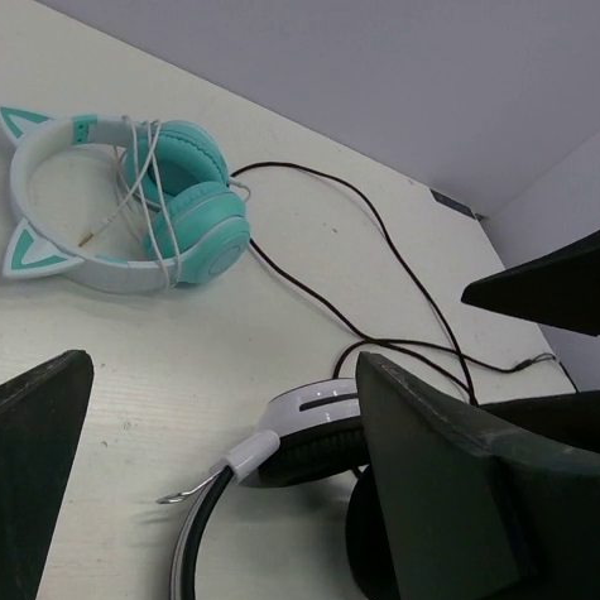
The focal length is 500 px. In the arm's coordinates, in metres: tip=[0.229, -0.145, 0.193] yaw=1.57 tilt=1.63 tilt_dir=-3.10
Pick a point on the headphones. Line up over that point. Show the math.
Headphones: pixel (174, 169)
Spot straight below the gripper: (52, 535)
Offset right in the picture ≈ 0.011 m
Offset up in the picture ≈ 0.282 m
Picture right, in the arm's axes = (cos(yaw), sin(yaw)) = (cos(1.57), sin(1.57)) = (0.001, 1.000)
Picture up, in the arm's axes = (-sin(yaw), cos(yaw)) = (-1.000, 0.001)
Move = offset right × picture right + offset up × picture up = 0.011 × (0.001, 1.000) + 0.282 × (-1.000, 0.001) = (-0.282, 0.011) m
New position = tip + move = (0.229, -0.145) + (-0.282, 0.011) = (-0.053, -0.134) m
Length of the move = √((-0.282)² + 0.011²) = 0.282 m
Lined up before moving (within 0.02 m)? 0.282 ≥ 0.02, so no
